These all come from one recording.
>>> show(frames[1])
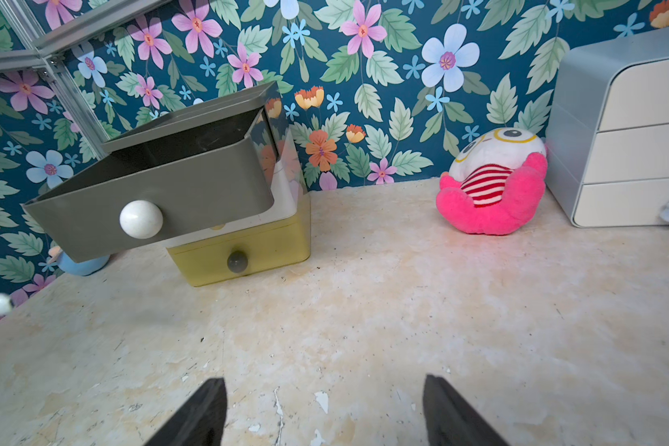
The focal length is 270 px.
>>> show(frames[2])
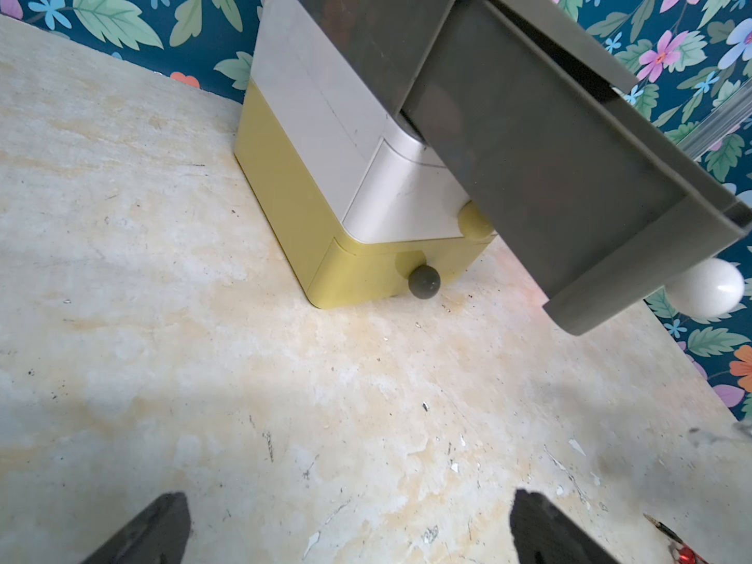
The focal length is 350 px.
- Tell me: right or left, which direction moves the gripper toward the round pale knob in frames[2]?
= right
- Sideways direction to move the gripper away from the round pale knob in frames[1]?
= right
